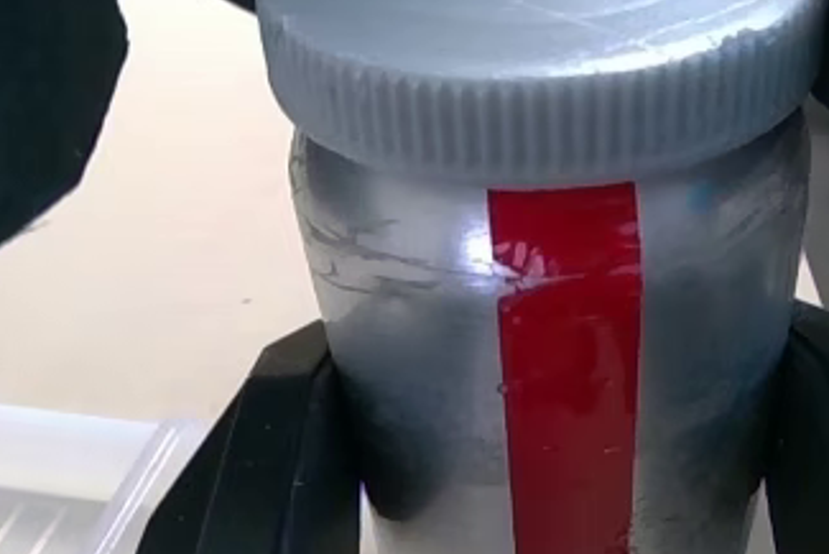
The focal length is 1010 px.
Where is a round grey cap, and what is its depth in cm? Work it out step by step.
Pixel: (542, 26)
Edge pixels: (261, 25), (822, 25)
Apparent size = 822 - 261 = 561 px
Physical size ≈ 4.8 cm
Depth = focal length · physical size / apparent size = 1010 · 4.8 / 561 = 8.6 cm
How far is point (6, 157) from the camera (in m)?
0.096
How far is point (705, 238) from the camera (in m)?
0.085
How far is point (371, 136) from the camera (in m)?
0.081
